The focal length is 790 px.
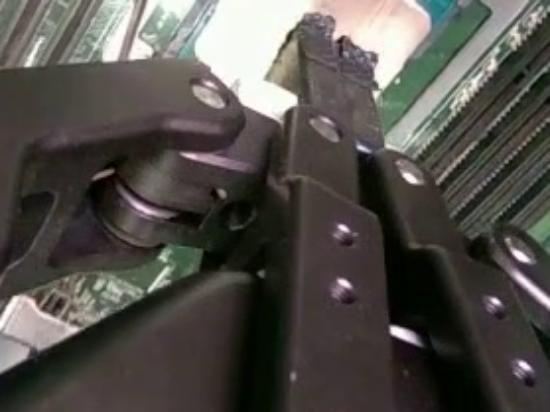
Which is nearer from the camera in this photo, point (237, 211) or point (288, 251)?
point (288, 251)

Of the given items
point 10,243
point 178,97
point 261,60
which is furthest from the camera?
point 261,60

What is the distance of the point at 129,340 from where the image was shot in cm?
7.3

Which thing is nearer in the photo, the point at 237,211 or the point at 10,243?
the point at 10,243

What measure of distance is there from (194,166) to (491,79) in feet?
0.348

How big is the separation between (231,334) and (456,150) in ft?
0.431

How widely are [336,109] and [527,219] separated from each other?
0.099 meters

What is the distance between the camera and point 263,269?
3.81 inches

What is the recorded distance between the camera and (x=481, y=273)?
103 mm

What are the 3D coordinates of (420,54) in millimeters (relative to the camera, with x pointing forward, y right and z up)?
(183, 34, 36)

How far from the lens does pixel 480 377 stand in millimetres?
84

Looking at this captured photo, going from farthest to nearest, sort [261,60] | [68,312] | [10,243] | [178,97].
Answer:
[68,312] > [261,60] > [178,97] > [10,243]

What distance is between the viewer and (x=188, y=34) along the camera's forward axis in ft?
0.595

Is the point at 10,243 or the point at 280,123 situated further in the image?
the point at 280,123

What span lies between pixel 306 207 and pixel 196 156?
0.021 meters

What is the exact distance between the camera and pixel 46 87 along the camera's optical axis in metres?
0.094

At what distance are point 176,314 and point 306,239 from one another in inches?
0.71

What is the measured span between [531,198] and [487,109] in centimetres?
3.2

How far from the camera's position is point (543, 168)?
7.93 inches

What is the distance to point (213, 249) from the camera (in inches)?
4.52

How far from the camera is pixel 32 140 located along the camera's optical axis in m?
0.085

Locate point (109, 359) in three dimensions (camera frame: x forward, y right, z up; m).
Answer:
(0.070, -0.015, -0.013)

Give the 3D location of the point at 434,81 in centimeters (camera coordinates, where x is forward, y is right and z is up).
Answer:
(18.8, 3.8, 3.0)
